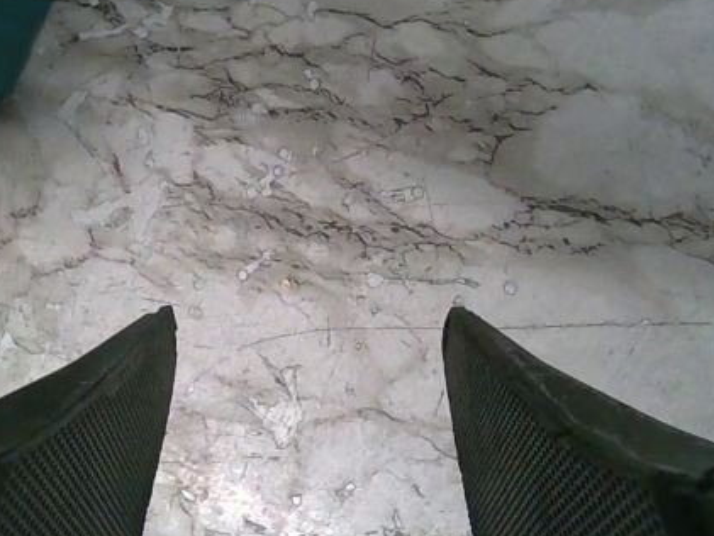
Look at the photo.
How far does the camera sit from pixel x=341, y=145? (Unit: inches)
11.1 in
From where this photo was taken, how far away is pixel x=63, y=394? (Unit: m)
0.094 m
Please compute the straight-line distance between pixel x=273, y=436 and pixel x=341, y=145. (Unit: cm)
12.8 cm
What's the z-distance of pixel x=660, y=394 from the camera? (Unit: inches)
10.5 in
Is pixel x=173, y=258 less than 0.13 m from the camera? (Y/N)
N
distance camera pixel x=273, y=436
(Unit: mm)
287 mm
